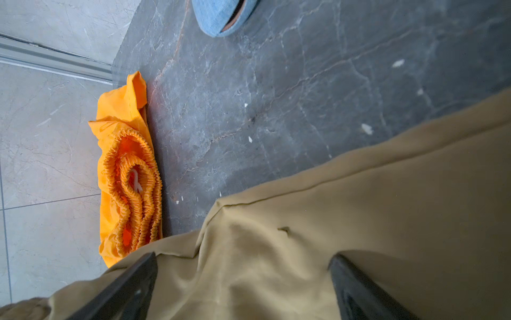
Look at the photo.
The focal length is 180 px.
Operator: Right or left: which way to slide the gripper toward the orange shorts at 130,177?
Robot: Left
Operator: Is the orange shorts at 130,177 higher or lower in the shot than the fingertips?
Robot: Higher
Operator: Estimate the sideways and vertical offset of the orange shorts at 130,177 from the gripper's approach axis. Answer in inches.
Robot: 5.7 inches to the left, 1.4 inches down
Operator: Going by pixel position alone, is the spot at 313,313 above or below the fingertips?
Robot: Below
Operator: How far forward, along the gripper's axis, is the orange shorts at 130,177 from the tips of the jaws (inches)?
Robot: 5.4 inches
